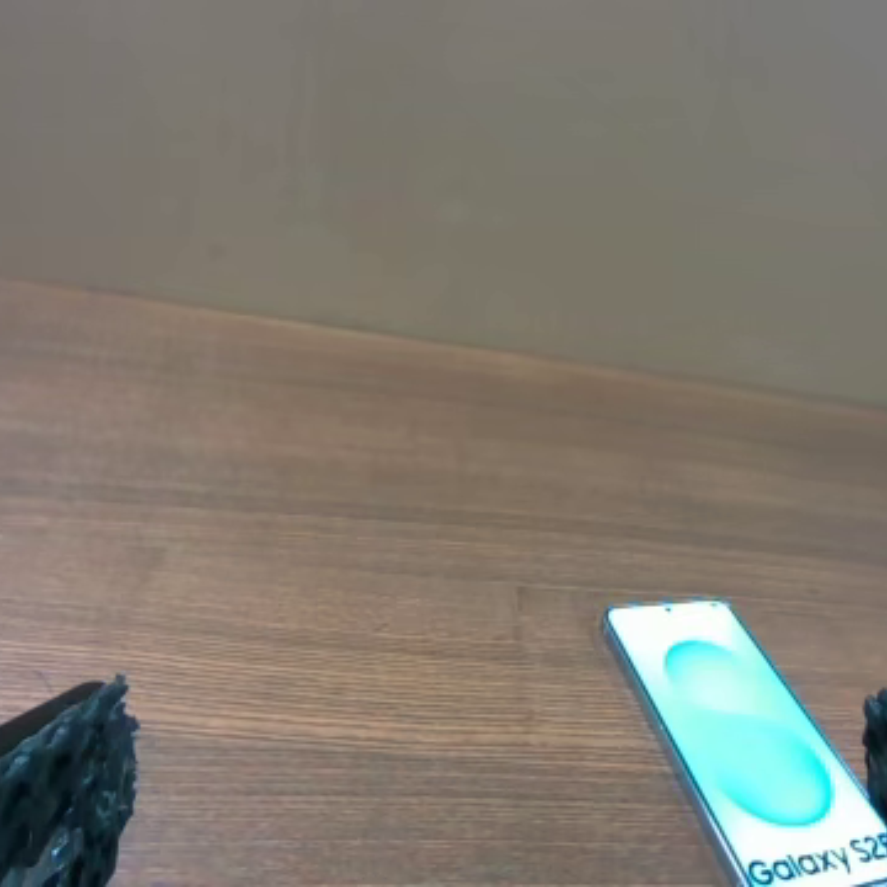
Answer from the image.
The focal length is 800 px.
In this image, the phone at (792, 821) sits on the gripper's right.
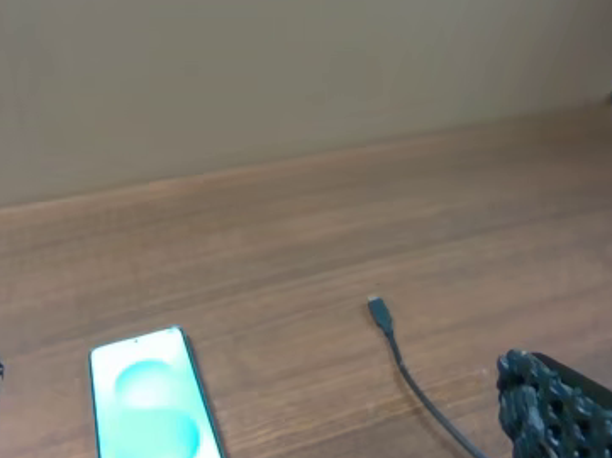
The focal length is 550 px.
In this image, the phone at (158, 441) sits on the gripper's left.
